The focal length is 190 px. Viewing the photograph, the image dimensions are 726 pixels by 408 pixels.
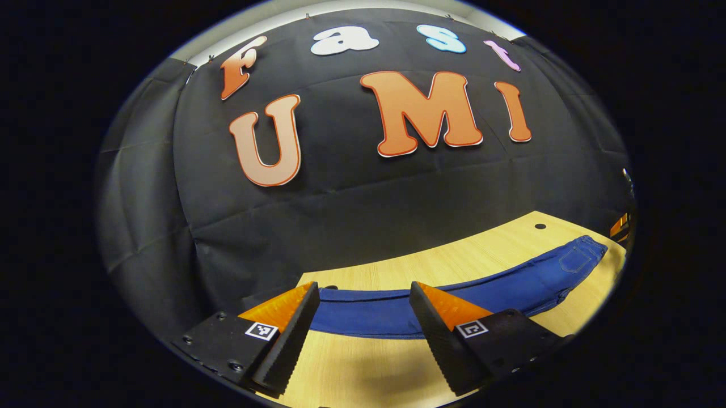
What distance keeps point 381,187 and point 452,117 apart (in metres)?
0.348

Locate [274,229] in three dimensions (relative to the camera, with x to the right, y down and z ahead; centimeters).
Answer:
(-33.0, 9.4, 62.6)

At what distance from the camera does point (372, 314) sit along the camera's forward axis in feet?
1.257

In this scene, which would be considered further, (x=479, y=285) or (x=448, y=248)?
(x=448, y=248)

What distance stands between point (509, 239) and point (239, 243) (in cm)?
106.0

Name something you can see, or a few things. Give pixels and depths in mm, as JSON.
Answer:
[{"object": "wooden table", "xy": [453, 258], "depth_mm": 554}]

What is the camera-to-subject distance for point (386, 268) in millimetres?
622

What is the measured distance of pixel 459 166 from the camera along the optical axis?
51.9 cm

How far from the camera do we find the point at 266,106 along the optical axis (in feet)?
1.490

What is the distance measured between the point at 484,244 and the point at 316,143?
71.1 cm

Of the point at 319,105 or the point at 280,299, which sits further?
the point at 319,105

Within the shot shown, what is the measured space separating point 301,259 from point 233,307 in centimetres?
44.1

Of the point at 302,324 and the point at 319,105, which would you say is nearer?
the point at 302,324

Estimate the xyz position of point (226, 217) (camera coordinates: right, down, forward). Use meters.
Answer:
(-0.526, 0.046, 0.561)

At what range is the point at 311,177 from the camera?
0.547 m

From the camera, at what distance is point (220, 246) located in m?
0.564

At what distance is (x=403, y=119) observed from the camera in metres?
0.459

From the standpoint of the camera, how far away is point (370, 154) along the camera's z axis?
0.514m
